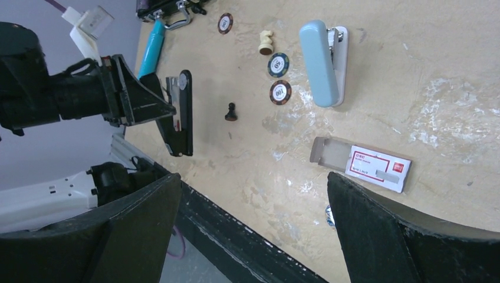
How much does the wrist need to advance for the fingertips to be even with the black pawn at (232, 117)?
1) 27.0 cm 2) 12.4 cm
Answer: 1)
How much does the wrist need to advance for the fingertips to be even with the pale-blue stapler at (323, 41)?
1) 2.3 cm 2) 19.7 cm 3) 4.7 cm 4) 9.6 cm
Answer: 2)
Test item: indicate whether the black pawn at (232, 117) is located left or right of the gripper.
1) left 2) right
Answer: 1)
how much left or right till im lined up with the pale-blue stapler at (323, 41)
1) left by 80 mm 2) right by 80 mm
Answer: 2)
